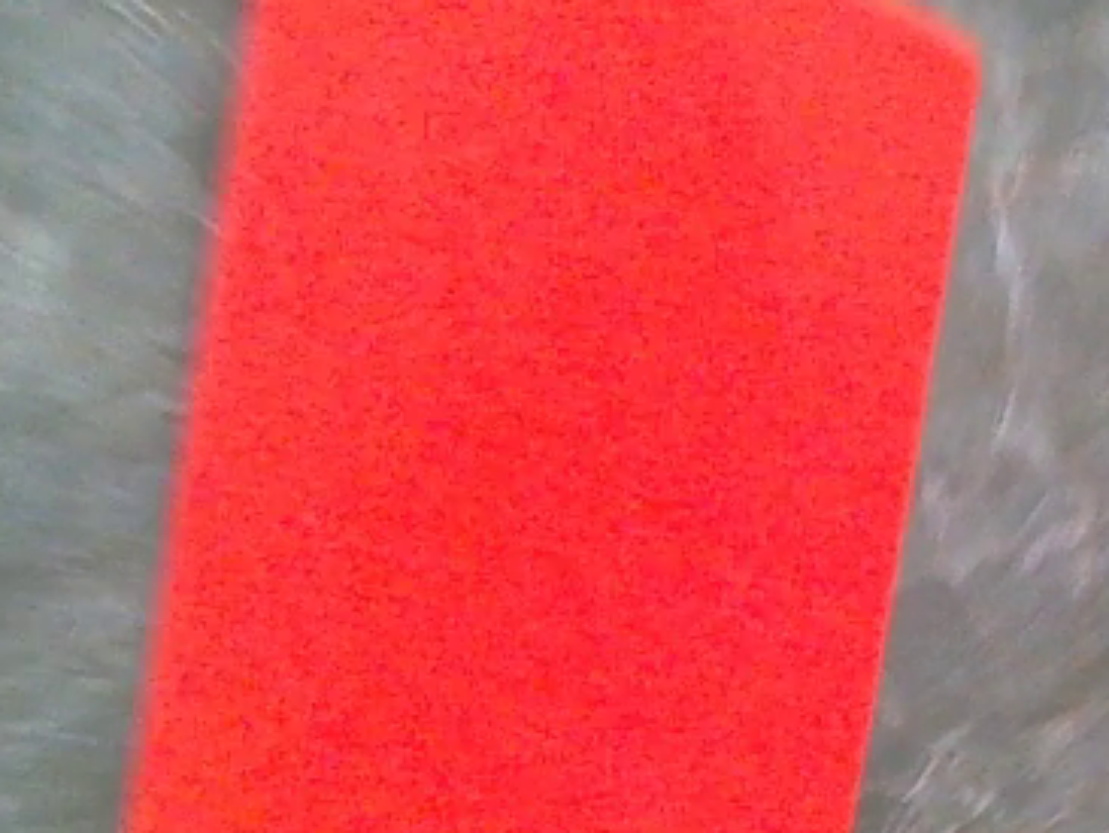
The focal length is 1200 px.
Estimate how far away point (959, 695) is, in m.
0.201
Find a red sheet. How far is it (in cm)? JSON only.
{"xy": [589, 204], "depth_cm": 15.6}
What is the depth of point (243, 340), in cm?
13.9
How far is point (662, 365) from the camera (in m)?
0.163
